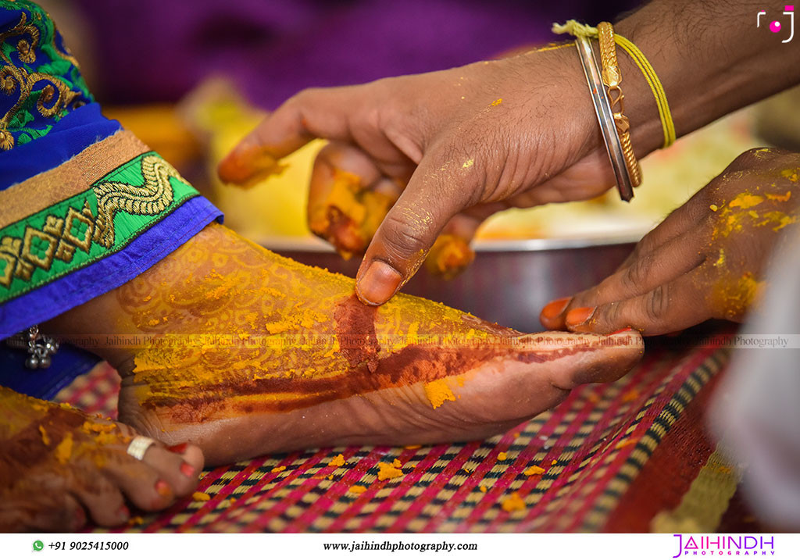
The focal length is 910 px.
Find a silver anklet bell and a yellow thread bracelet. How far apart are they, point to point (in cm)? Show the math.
Silver anklet bell: pixel (34, 347), depth ≈ 33.4 cm
Yellow thread bracelet: pixel (642, 67), depth ≈ 36.0 cm
Offset across the image ≈ 25.5 cm
Depth offset = 36.0 - 33.4 = 2.6 cm
Straight-line distance = √(offset across the image² + depth offset²) = √(25.5² + 2.6²) = 25.6 cm
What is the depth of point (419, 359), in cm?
32.8
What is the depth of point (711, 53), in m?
0.366
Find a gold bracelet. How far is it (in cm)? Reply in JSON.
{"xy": [618, 97], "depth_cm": 35.5}
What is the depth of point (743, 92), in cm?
38.1
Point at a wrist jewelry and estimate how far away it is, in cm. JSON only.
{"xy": [605, 118], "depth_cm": 35.6}
